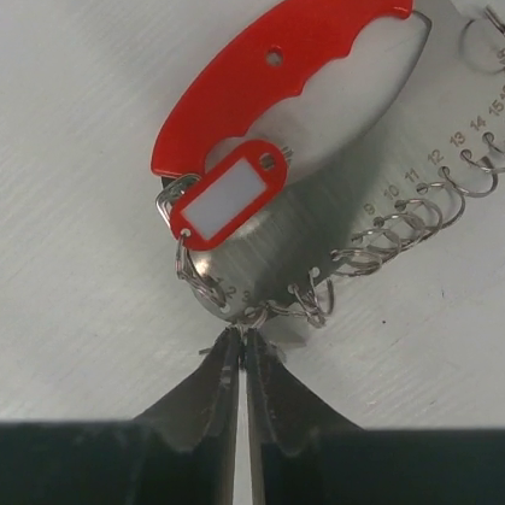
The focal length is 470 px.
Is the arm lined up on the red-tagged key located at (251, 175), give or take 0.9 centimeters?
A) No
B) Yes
A) No

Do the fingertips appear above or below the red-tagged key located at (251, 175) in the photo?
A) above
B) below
B) below

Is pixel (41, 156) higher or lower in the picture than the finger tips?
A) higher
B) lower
A) higher

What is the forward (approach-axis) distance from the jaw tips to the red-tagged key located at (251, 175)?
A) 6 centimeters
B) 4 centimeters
A) 6 centimeters

